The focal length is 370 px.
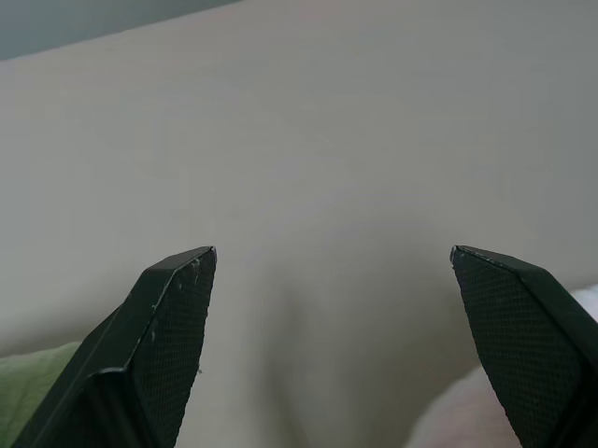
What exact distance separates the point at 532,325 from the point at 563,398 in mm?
13

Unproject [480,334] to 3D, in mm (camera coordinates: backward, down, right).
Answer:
(-88, 26, 44)

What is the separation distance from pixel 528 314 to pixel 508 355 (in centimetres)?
1.2

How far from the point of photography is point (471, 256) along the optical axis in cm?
9.3

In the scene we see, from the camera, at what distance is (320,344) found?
144 mm

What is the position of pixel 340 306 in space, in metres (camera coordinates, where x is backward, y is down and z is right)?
(-0.152, 0.033, 0.017)

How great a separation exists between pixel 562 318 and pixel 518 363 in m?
0.015

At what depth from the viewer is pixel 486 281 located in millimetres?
86

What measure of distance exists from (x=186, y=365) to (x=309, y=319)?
7.9 centimetres

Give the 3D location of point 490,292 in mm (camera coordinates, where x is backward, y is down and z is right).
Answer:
(-83, 15, 43)

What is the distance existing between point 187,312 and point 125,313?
0.017 metres

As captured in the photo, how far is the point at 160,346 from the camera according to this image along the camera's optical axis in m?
0.064

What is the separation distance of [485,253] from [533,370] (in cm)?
3.2

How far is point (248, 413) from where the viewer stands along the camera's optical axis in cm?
12.8

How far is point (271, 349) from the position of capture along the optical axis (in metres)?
0.144

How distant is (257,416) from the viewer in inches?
5.02

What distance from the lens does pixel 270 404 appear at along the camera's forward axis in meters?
0.131

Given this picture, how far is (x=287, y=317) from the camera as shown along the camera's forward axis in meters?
0.151
